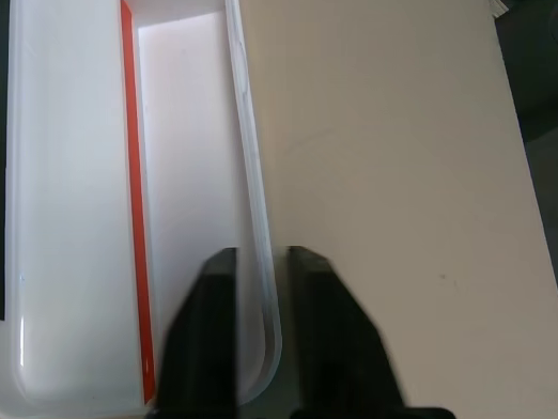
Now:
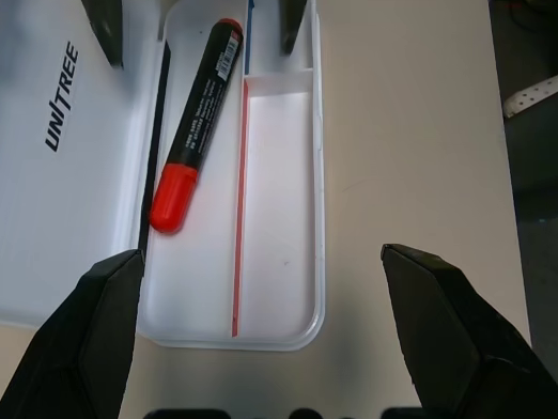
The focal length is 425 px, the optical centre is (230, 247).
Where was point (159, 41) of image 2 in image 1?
out of view
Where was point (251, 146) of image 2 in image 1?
[146, 101]
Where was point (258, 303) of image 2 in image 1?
hidden
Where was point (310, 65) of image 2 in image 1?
out of view
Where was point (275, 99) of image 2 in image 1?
[172, 28]
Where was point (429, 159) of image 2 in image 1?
[400, 93]
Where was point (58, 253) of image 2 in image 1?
out of view
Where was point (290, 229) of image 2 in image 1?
[216, 218]
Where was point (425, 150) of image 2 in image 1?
[394, 79]
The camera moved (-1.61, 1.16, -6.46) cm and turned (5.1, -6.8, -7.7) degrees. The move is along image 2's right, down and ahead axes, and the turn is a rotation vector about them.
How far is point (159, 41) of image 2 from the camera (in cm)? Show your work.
Match in image 1: out of view, so can't triangulate
Estimated depth ≈ 24.1 cm
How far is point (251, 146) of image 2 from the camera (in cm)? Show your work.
Match in image 1: (146, 101)
Lens distortion: small
With the camera's turn undone = (146, 101) rotated by (-5.1, 6.8, 7.7) degrees = (216, 138)
Shift in x = 216 − 251 = -35 px
Pixels from centre = 216 − 230 = -14 px
Depth = (focal length × move right − pixels from centre × move ahead) / shift = (425 × (-1.61) − (-14) × (-6.46)) / (-35) = (-684.25 − 90.44) / (-35) = -774.69 / (-35) = 22.1 cm
